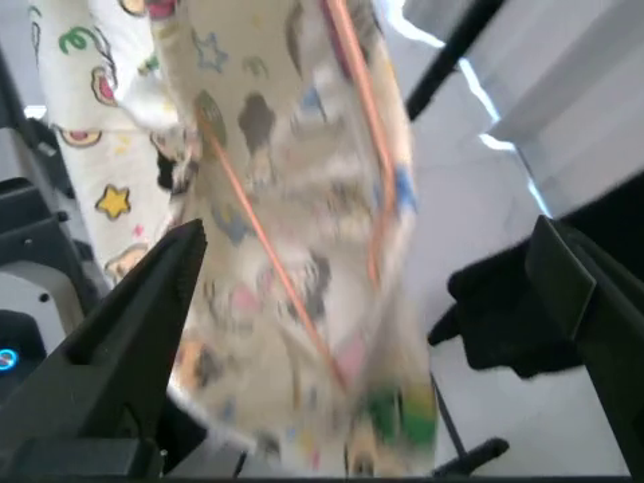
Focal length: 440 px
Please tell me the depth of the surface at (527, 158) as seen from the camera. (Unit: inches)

Its depth is about 60.6 in.

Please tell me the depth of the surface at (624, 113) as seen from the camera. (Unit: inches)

Its depth is about 47.3 in.

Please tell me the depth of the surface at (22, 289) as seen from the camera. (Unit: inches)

Its depth is about 13.6 in.

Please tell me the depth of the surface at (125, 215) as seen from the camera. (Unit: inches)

Its depth is about 12.6 in.

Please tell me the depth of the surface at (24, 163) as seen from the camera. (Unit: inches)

Its depth is about 14.7 in.

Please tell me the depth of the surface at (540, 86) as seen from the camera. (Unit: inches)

Its depth is about 52.4 in.

